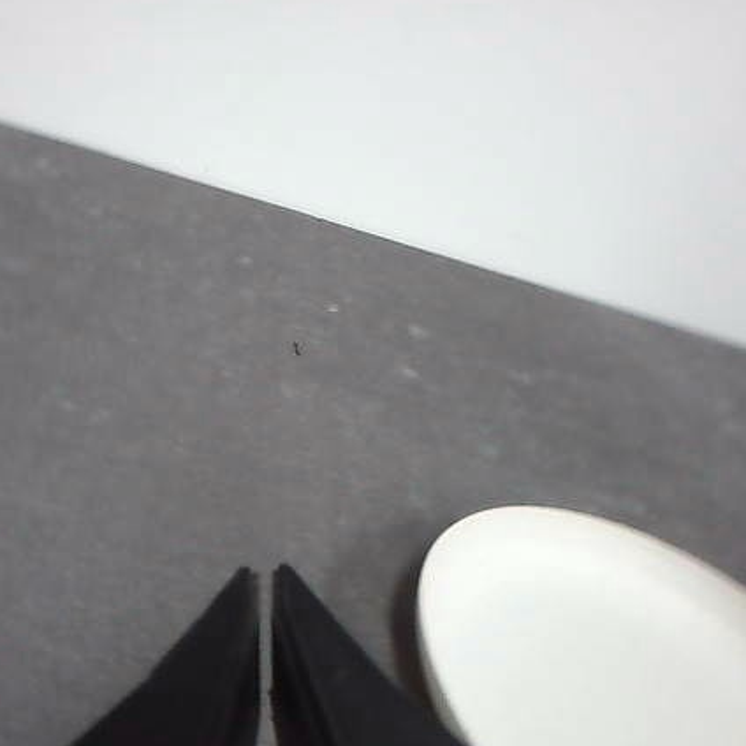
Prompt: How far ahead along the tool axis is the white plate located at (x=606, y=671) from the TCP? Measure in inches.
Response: 6 inches

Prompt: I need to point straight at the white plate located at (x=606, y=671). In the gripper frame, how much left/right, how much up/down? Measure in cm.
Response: right: 14 centimeters, then down: 15 centimeters

